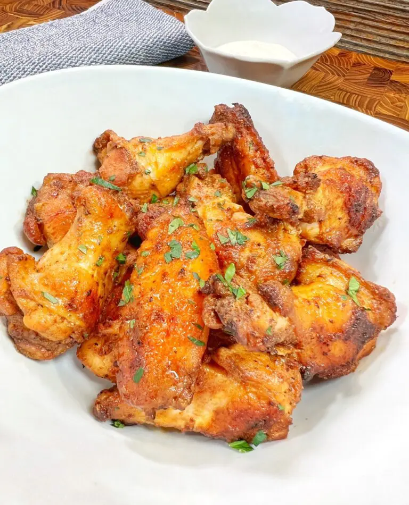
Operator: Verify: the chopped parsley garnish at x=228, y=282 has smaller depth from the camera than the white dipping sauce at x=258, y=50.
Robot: Yes.
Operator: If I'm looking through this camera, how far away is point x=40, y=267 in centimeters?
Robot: Looking through the camera, point x=40, y=267 is about 24.1 centimetres away.
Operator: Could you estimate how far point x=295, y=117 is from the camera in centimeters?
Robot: Point x=295, y=117 has a depth from the camera of 30.3 centimetres.
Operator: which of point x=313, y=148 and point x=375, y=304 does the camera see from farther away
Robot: Of point x=313, y=148 and point x=375, y=304, the one sitting further away is point x=313, y=148.
